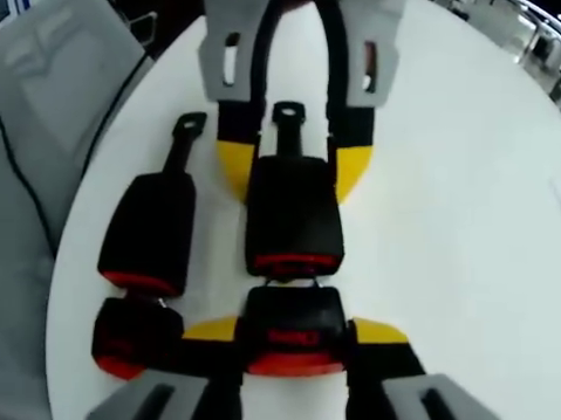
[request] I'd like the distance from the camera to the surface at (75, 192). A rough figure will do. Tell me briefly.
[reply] The distance from the camera to the surface at (75, 192) is 18cm.
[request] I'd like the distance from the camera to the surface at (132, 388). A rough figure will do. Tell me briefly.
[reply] The distance from the camera to the surface at (132, 388) is 5cm.
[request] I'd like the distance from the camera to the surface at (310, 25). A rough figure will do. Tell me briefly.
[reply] The distance from the camera to the surface at (310, 25) is 35cm.
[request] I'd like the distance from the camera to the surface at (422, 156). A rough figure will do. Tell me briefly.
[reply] The distance from the camera to the surface at (422, 156) is 20cm.
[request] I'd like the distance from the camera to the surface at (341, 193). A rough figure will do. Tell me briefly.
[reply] The distance from the camera to the surface at (341, 193) is 15cm.
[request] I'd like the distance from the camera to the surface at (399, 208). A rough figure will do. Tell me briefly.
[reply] The distance from the camera to the surface at (399, 208) is 17cm.
